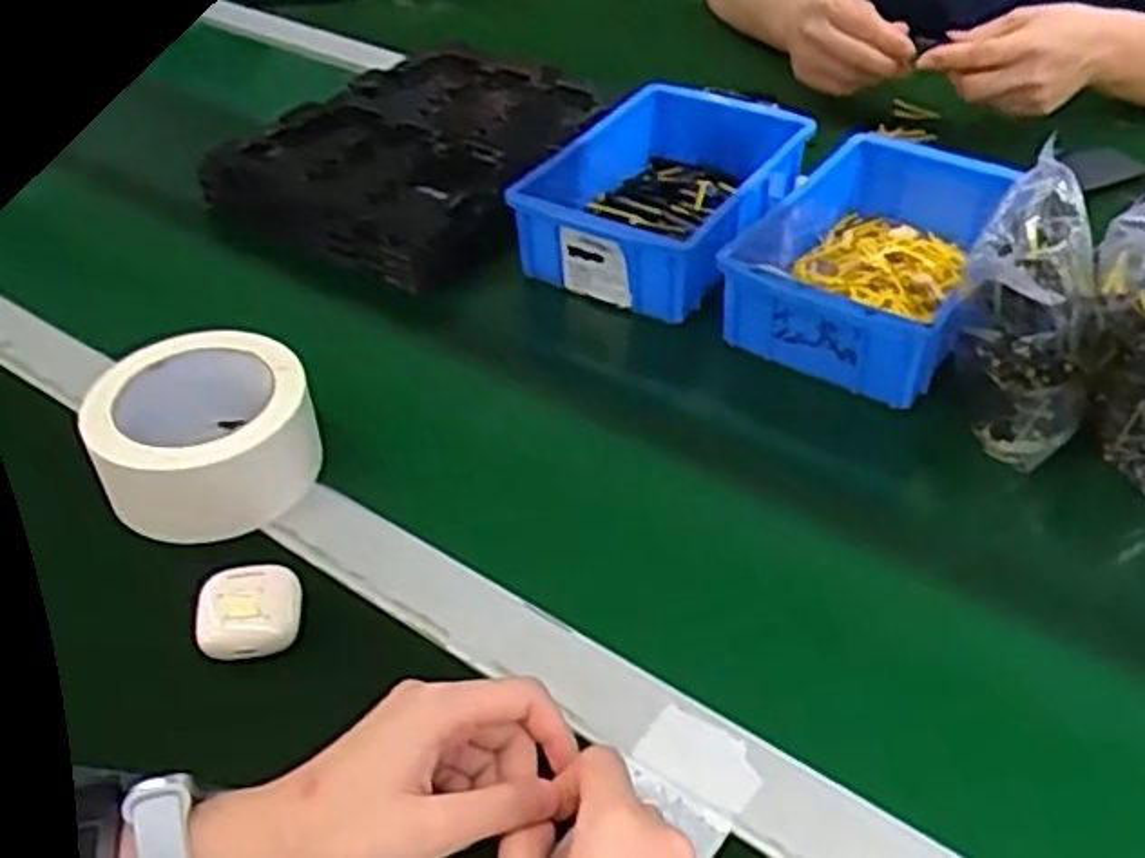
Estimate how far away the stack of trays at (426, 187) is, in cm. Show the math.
Endpoints: (265, 243), (582, 85)
Actual size ≈ 26.9 cm
Size in pixels = √((582 − 265)² + (243 − 85)²) = 354 px
Focal length ≈ 1070 px
Depth = focal length × actual size ÷ size in pixels = 1070 × 26.9 ÷ 354 = 81.3 cm
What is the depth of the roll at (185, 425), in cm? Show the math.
Endpoints: (79, 434), (320, 434)
Actual size ≈ 12.5 cm
Size in pixels = 320 − 79 = 241 px
Depth = focal length × actual size ÷ size in pixels = 1070 × 12.5 ÷ 241 = 55.5 cm
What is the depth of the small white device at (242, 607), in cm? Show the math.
Endpoints: (195, 613), (302, 613)
Actual size ≈ 4.9 cm
Size in pixels = 302 − 195 = 107 px
Depth = focal length × actual size ÷ size in pixels = 1070 × 4.9 ÷ 107 = 49.0 cm
